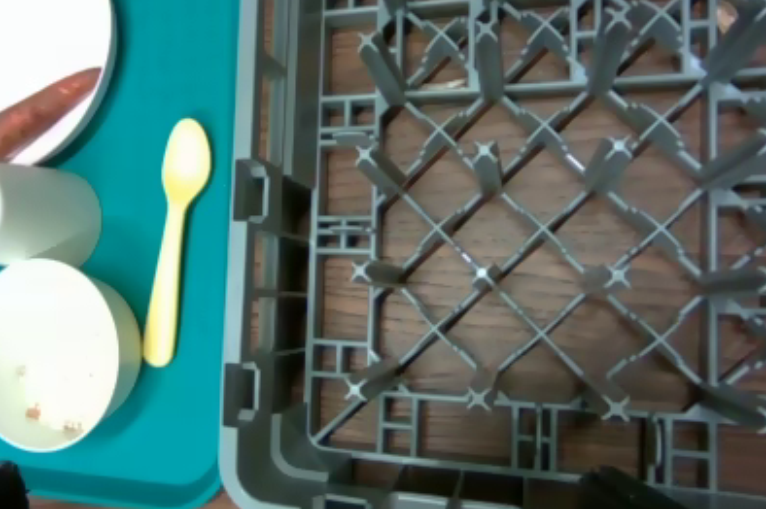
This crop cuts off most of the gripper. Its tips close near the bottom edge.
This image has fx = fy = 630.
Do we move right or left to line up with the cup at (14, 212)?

left

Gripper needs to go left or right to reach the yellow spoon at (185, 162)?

left

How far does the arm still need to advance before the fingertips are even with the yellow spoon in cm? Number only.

32.5

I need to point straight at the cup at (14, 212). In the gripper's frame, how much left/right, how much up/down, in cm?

16.8 to the left, then 5.2 down

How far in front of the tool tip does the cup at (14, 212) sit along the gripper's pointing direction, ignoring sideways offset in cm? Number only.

27.4

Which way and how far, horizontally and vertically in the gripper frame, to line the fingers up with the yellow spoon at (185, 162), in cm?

7.5 to the left, then 3.6 down

